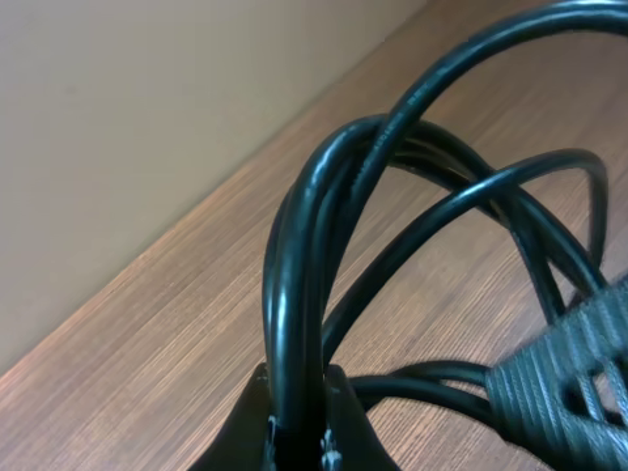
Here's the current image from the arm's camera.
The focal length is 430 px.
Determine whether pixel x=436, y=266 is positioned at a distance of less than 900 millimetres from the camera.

Yes.

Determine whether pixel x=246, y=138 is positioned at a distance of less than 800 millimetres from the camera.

Yes.

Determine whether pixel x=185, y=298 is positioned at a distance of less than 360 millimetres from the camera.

No.

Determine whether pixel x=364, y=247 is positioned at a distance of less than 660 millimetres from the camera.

Yes.

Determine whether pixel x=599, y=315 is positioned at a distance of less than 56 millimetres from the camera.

No.

